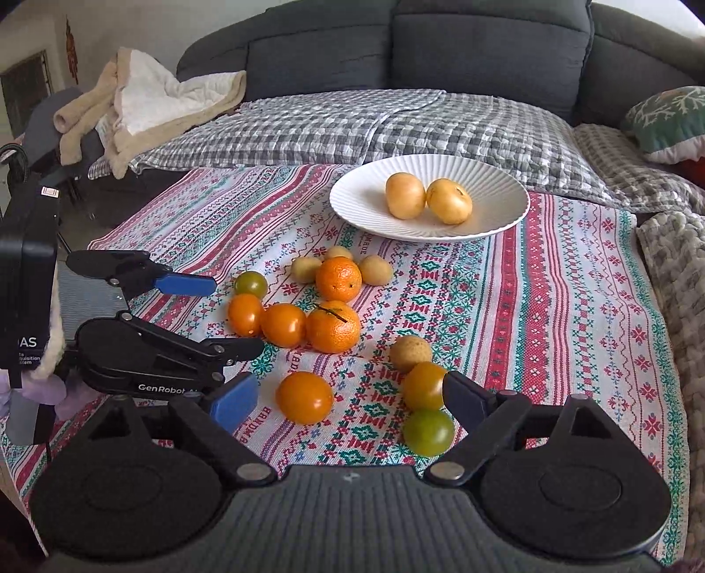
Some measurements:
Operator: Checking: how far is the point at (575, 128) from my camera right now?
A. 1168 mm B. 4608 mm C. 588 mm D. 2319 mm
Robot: C
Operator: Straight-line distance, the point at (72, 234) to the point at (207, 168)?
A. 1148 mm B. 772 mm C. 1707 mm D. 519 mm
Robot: C
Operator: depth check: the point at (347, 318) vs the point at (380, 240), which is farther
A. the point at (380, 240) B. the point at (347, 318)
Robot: A
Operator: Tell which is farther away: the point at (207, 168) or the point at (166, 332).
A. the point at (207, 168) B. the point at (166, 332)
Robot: A
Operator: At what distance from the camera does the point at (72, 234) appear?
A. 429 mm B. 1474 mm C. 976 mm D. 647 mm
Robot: B
